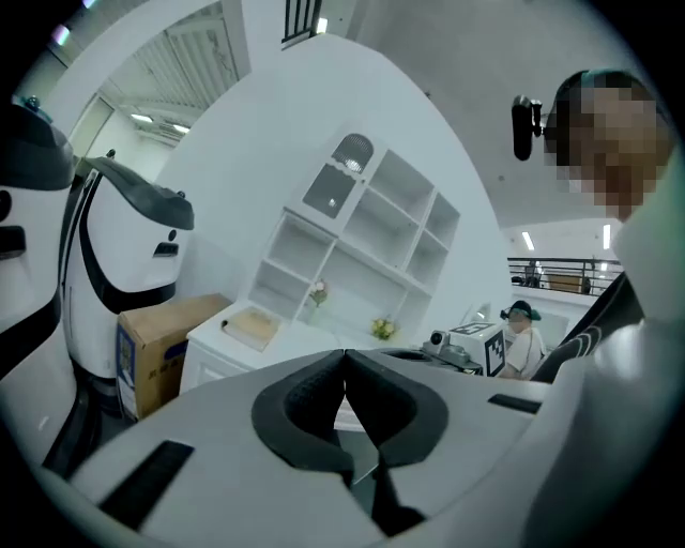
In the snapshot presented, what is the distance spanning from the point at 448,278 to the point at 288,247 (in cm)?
141.4

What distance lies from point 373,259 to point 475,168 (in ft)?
6.670

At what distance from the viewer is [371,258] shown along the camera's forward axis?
0.886 metres

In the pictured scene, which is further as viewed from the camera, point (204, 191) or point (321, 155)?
point (204, 191)

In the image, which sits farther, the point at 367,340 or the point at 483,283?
the point at 483,283

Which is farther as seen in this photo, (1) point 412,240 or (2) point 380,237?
(2) point 380,237

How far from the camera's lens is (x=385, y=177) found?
3.592ft

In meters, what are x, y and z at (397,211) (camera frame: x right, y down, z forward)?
(0.330, -0.371, 0.922)

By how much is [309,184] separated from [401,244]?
67.8cm

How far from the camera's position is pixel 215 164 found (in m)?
0.836

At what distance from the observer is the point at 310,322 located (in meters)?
0.991

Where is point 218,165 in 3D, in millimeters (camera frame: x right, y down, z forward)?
(-871, -751, 843)

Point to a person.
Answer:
(521,332)

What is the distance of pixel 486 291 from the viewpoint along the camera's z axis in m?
1.573

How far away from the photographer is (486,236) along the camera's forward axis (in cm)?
150.0

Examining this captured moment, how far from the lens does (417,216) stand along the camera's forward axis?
1.000 meters

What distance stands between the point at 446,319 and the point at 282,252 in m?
1.594

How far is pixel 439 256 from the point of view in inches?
42.44
